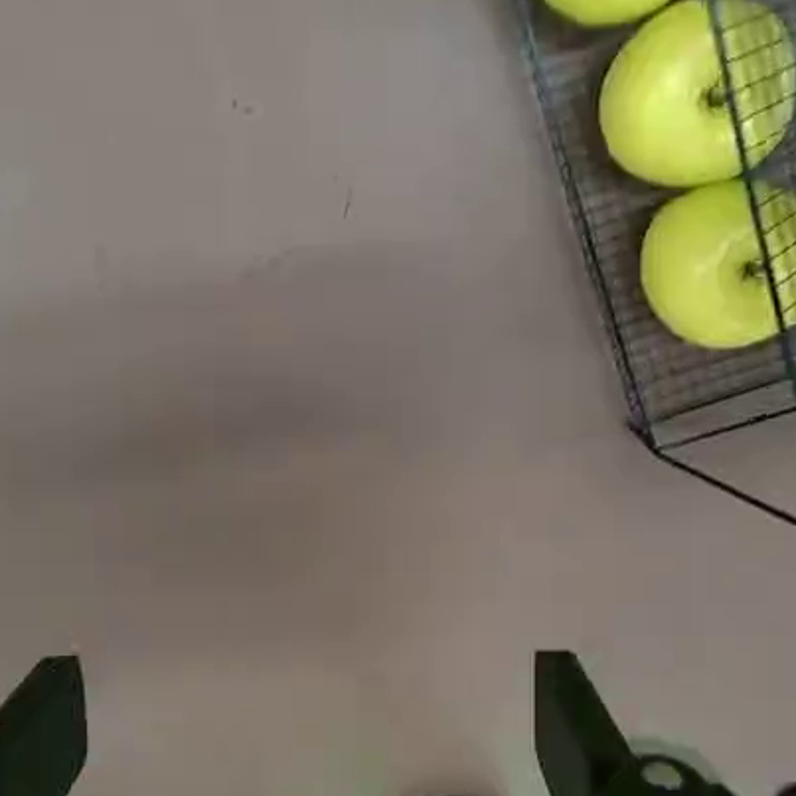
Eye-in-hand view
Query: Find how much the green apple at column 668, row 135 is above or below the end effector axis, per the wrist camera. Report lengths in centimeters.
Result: Up by 17.1 cm.
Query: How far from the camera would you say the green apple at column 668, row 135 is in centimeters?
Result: 45.2 cm.
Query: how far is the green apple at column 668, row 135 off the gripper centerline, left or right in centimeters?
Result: Right by 19.2 cm.
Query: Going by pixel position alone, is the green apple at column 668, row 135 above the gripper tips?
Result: Yes.
